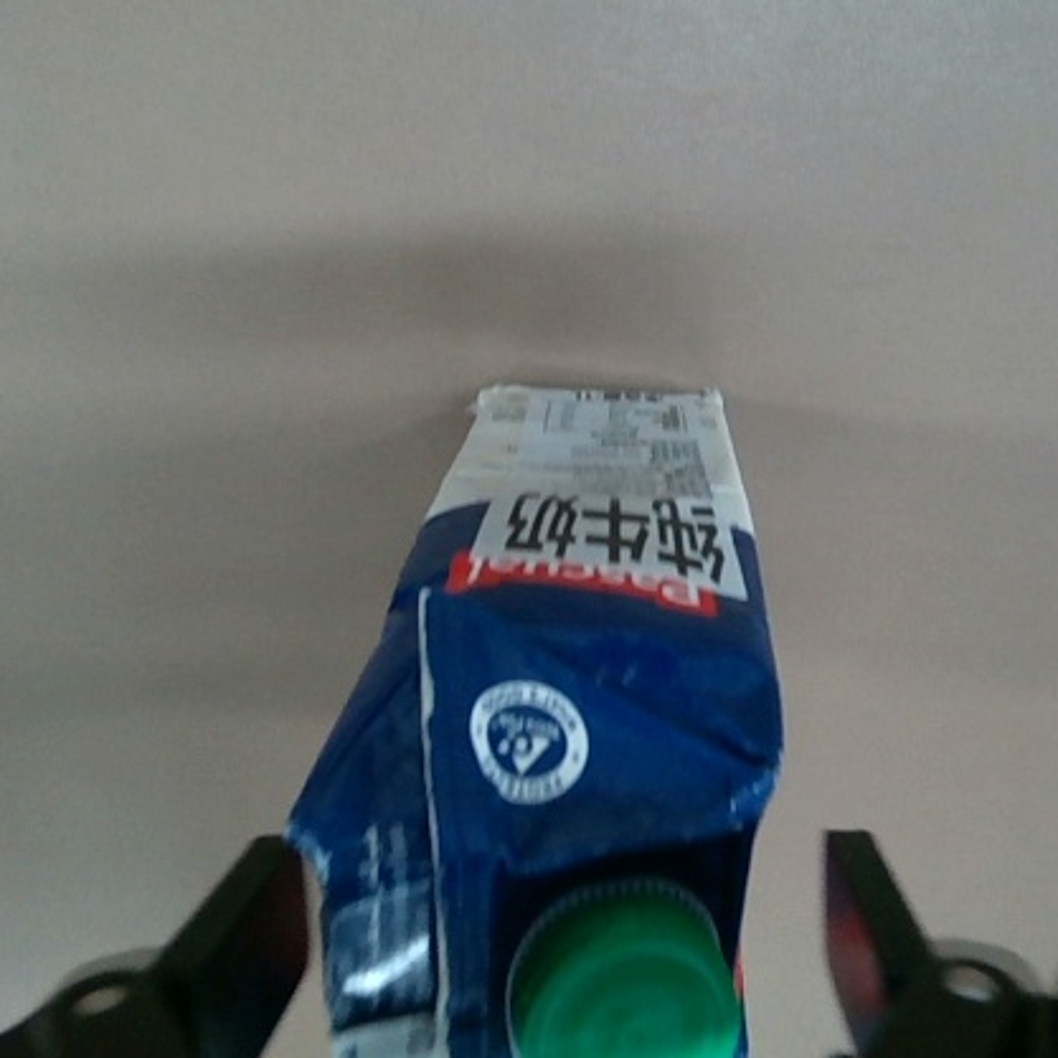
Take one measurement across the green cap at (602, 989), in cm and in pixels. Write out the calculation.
Real span ≈ 3.0 cm
Endpoints: (508, 989), (731, 989)
Apparent span = 731 - 508 = 223 px
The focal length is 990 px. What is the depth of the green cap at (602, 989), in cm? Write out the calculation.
Distance = focal length · real span / apparent span = 990 · 3.0 / 223 = 13.3 cm
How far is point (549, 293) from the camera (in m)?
0.30
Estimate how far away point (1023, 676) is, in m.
0.34
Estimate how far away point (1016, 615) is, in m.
0.34
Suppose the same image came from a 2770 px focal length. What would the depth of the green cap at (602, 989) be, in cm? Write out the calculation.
Distance = focal length · real span / apparent span = 2770 · 3.0 / 223 = 37.3 cm
